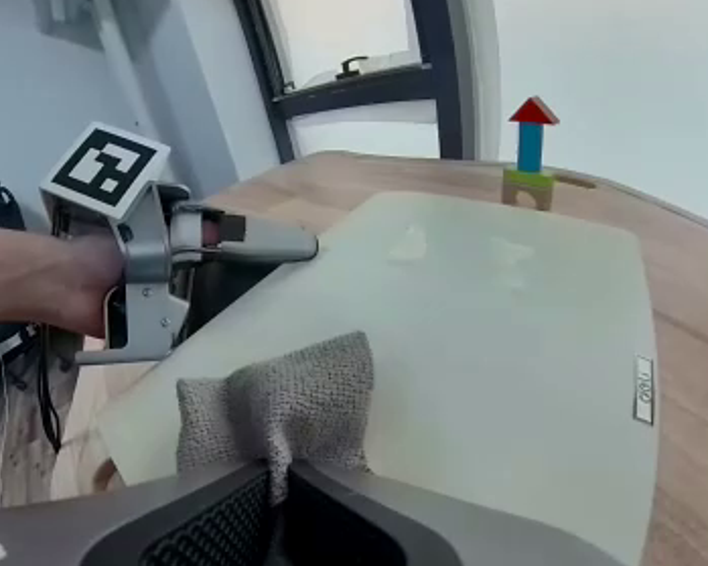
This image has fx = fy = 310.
**The board @ (508, 315) and the spot at (433, 546): distance? Report lengths in m.**
The distance of the board @ (508, 315) from the spot at (433, 546) is about 0.127 m.

**Estimate the distance between the camera and the board @ (508, 315). Report lengths in m.**
The photo places the board @ (508, 315) at a depth of 0.159 m.

**Could you estimate how far the cloth @ (289, 396) is from the camera? Report lengths in m.**
From the lens, the cloth @ (289, 396) is about 0.098 m away.

**What is the direct line distance between the spot at (333, 84) and the cloth @ (289, 396)? Report lengths in m.**
The spot at (333, 84) and the cloth @ (289, 396) are 1.241 m apart.

**Of the spot at (333, 84) and the spot at (41, 167), which is a longer way from the camera?**
For the spot at (333, 84) versus the spot at (41, 167), the deeper object is the spot at (41, 167).

**distance the spot at (35, 118) and the spot at (110, 311)
Report lengths in m.**
The direct distance between the spot at (35, 118) and the spot at (110, 311) works out to 2.188 m.

**how far away is the spot at (402, 214) from the spot at (41, 167)
Report lengths in m.**
The spot at (402, 214) lies at a distance from the spot at (41, 167) of about 2.222 m.

